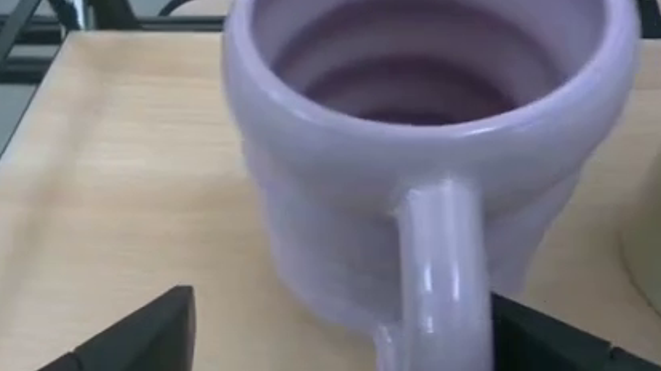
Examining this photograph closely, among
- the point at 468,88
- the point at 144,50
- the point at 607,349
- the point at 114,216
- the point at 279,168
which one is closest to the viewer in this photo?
the point at 607,349

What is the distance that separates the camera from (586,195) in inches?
8.11

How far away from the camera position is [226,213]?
20.9 cm

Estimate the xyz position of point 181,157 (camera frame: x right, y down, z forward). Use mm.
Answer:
(-67, -12, 227)

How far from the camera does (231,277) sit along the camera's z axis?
7.60 inches

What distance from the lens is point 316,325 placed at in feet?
0.59

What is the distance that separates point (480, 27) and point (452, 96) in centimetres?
2.4

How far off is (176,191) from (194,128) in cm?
3.4

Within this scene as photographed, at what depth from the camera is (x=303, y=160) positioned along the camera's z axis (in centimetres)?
9.4

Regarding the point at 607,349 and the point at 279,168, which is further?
the point at 279,168

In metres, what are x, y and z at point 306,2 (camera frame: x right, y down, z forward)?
(-0.006, -0.046, 0.133)

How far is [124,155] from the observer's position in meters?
0.23

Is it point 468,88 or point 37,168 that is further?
point 37,168

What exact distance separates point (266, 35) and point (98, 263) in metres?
0.13

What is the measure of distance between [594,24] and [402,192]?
0.06 metres

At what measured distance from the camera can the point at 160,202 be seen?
21.4 centimetres

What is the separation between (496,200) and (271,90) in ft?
0.15

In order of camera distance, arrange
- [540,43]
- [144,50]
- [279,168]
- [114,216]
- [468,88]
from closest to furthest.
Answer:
[279,168]
[540,43]
[468,88]
[114,216]
[144,50]

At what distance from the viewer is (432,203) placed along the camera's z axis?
3.41 inches

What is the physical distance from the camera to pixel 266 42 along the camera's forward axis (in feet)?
0.41

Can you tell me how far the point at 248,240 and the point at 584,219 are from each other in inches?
4.91

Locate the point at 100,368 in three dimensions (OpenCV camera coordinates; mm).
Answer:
(-31, 24, 65)

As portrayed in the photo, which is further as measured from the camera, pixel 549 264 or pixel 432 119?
pixel 549 264
